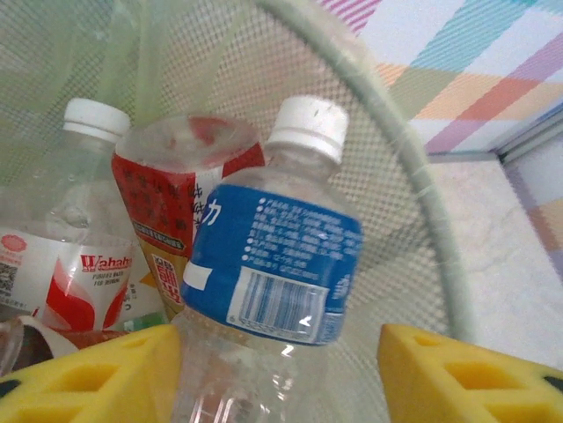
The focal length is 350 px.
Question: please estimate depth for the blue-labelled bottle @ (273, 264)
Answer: Around 10.9 centimetres

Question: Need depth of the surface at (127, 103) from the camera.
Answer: Around 19.4 centimetres

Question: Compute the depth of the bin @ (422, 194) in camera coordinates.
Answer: Around 13.2 centimetres

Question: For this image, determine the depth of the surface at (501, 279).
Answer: Around 53.4 centimetres

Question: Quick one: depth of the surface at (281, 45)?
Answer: Around 15.0 centimetres

